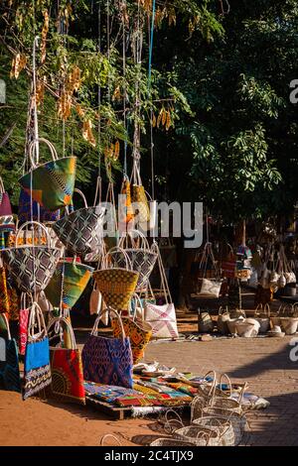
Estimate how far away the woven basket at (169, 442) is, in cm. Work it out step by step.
Opposite edges: (149, 444), (194, 444)
Real size ≈ 26.3 cm
Size in the image = 194 - 149 = 45 px
Focal length ≈ 800 px
Distance = focal length · real size / size in the image = 800 · 26.3 / 45 = 467.6 cm
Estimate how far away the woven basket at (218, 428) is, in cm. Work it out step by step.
Opposite edges: (201, 415), (234, 445)
Real size ≈ 27.7 cm
Size in the image = √((234 - 201)² + (445 - 415)²) = 45 px
Distance = focal length · real size / size in the image = 800 · 27.7 / 45 = 492.4 cm
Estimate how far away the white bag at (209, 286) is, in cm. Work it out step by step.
Opposite edges: (200, 286), (220, 290)
Real size ≈ 29.4 cm
Size in the image = √((220 - 200)² + (290 - 286)²) = 20 px
Distance = focal length · real size / size in the image = 800 · 29.4 / 20 = 1176.0 cm
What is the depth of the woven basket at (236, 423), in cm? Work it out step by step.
Opposite edges: (204, 407), (241, 441)
Real size ≈ 33.9 cm
Size in the image = √((241 - 204)² + (441 - 407)²) = 50 px
Distance = focal length · real size / size in the image = 800 · 33.9 / 50 = 542.4 cm
